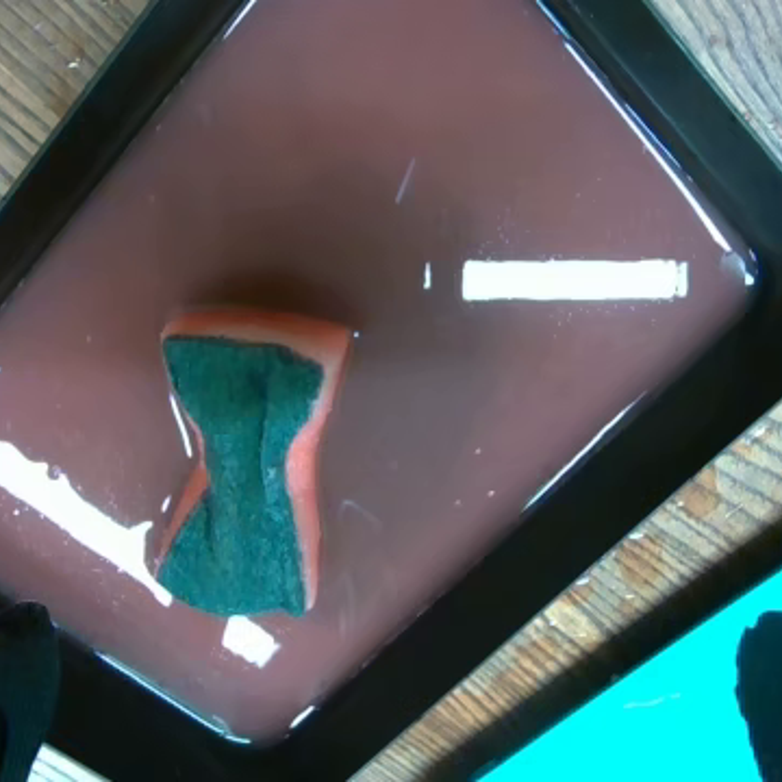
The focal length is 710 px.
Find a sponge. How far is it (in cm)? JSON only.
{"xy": [255, 361], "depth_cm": 19.3}
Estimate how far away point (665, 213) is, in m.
0.215
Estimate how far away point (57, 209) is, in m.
0.195
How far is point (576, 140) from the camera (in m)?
0.206
